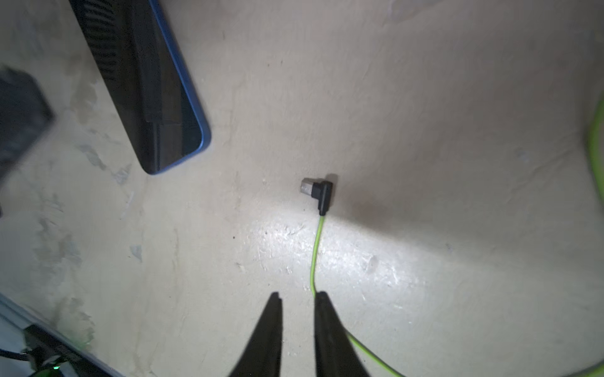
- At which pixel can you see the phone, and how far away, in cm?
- column 157, row 98, 16.0 cm
